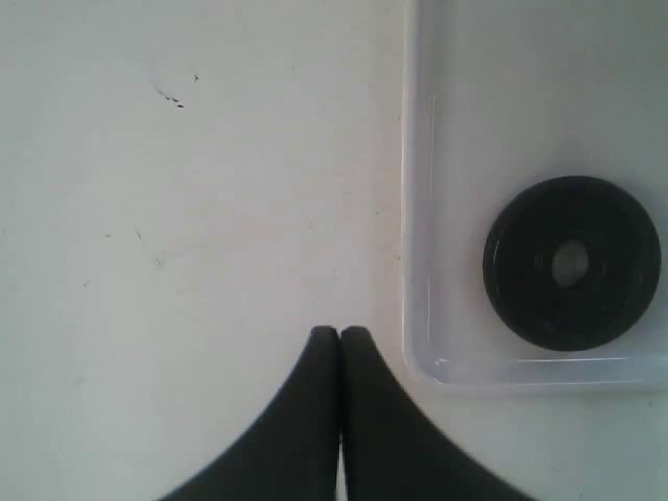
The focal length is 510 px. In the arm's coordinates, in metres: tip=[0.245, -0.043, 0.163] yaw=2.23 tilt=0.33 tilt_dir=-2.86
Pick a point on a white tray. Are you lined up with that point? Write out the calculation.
White tray: at (419, 209)
Spot straight below the gripper: (299, 272)
Offset right in the picture ≈ 0.064 m
Offset up in the picture ≈ 0.033 m
Picture right, in the arm's axes = (cos(yaw), sin(yaw)) = (cos(2.23), sin(2.23)) = (-0.612, 0.790)
Picture up, in the arm's axes = (-sin(yaw), cos(yaw)) = (-0.790, -0.612)
Move = offset right × picture right + offset up × picture up = 0.064 × (-0.612, 0.790) + 0.033 × (-0.790, -0.612) = (-0.065, 0.030) m
Target = tip + move = (0.245, -0.043) + (-0.065, 0.030) = (0.180, -0.013) m
Length of the move = √((-0.065)² + 0.030²) = 0.072 m
Lined up (within 0.02 m)? 0.072 ≥ 0.02, so no
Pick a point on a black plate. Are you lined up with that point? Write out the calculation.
Black plate: at (573, 262)
Spot straight below the gripper: (299, 272)
Offset right in the picture ≈ 0.141 m
Offset up in the picture ≈ 0.006 m
Picture right, in the arm's axes = (cos(yaw), sin(yaw)) = (cos(2.23), sin(2.23)) = (-0.612, 0.790)
Picture up, in the arm's axes = (-sin(yaw), cos(yaw)) = (-0.790, -0.612)
Move = offset right × picture right + offset up × picture up = 0.141 × (-0.612, 0.790) + 0.006 × (-0.790, -0.612) = (-0.091, 0.108) m
Target = tip + move = (0.245, -0.043) + (-0.091, 0.108) = (0.154, 0.065) m
Length of the move = √((-0.091)² + 0.108²) = 0.141 m
Lined up (within 0.02 m)? 0.141 ≥ 0.02, so no
